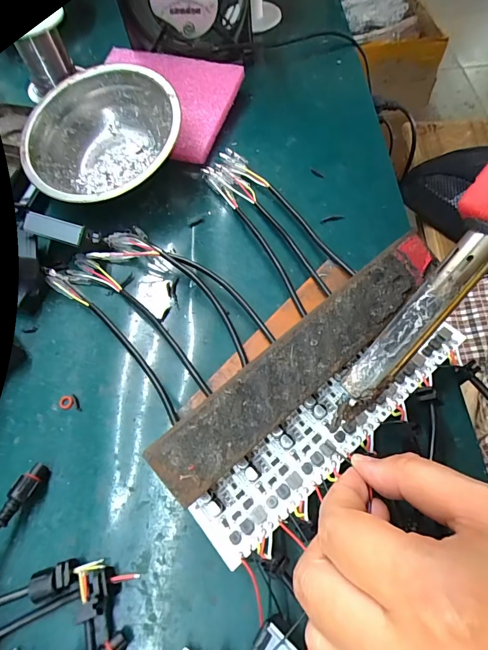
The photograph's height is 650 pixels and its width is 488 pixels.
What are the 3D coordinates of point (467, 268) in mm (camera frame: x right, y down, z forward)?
(88, -22, 148)

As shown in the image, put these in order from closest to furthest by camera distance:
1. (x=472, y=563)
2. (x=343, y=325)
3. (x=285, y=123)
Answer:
1. (x=472, y=563)
2. (x=343, y=325)
3. (x=285, y=123)

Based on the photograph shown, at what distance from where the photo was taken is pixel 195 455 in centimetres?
17.4

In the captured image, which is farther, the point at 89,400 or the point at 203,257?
the point at 203,257

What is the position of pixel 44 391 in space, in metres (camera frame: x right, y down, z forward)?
(-0.129, 0.043, 0.241)

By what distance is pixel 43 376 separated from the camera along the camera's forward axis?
0.247 metres

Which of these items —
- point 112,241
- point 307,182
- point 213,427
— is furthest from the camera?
point 307,182

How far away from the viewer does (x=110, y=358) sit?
249 millimetres

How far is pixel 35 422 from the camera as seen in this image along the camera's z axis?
0.233 metres

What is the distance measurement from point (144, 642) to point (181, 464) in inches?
3.56

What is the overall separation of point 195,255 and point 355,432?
167 mm

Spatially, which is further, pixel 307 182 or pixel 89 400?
pixel 307 182

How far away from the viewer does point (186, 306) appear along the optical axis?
262 millimetres

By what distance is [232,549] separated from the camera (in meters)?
0.176

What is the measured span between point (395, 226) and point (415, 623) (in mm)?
241

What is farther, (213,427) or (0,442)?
(0,442)

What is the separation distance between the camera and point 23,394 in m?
0.241

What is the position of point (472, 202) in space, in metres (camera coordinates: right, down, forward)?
(0.088, -0.047, 0.144)

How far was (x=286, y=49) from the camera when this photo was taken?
0.377 m

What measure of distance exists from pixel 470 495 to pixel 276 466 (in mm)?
86

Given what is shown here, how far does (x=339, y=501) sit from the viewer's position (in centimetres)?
15.1

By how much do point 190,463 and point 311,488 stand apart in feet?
0.203

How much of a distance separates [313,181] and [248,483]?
0.237m
